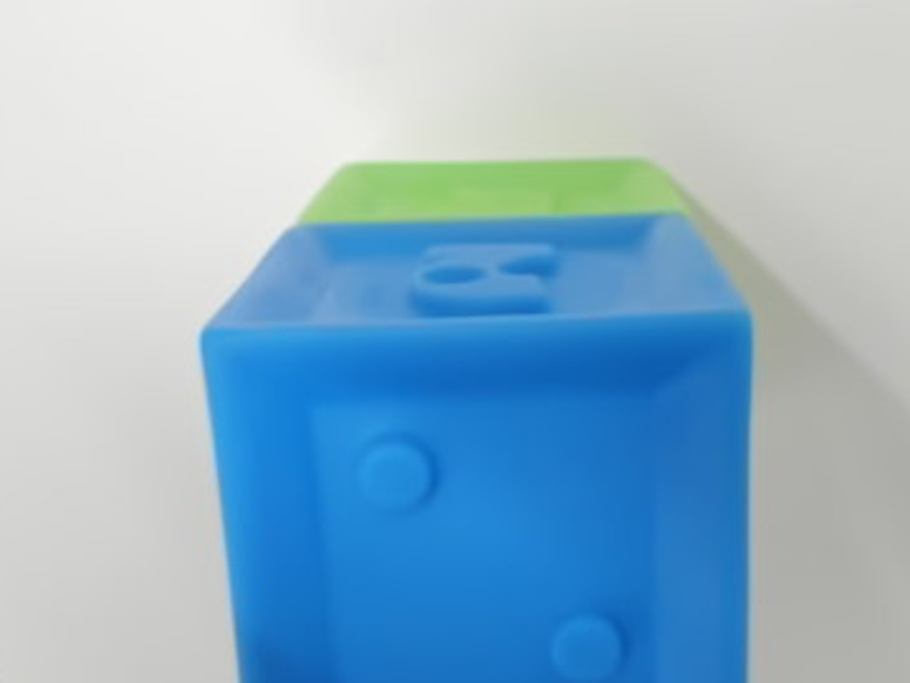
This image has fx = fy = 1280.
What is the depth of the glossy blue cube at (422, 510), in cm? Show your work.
Actual span ≈ 5.2 cm
Endpoints: (225, 515), (745, 502)
Span in pixels = √((745 - 225)² + (515 - 502)²) = 520 px
Distance = focal length · actual span / span in pixels = 1280 · 5.2 / 520 = 12.8 cm
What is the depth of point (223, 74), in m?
0.219
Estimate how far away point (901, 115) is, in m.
0.222
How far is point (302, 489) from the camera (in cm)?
12.8
